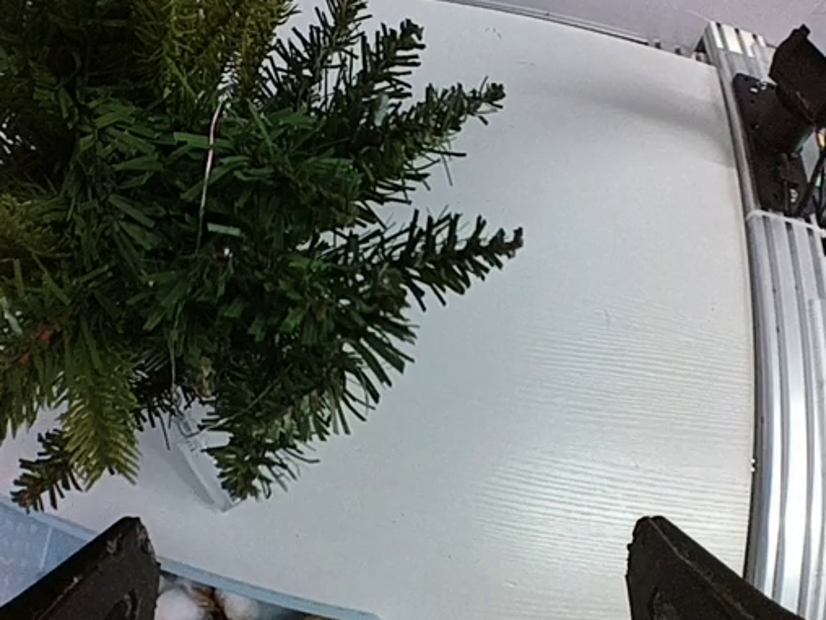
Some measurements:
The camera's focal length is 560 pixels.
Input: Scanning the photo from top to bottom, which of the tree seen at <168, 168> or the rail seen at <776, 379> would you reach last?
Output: the rail
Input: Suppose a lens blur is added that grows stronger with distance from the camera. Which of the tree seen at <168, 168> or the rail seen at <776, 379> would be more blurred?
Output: the rail
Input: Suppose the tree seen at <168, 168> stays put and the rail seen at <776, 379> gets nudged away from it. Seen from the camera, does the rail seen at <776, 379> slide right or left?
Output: right
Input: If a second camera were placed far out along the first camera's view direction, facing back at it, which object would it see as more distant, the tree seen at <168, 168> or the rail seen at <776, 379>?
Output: the tree
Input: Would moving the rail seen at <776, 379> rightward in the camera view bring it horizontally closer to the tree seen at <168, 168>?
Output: no
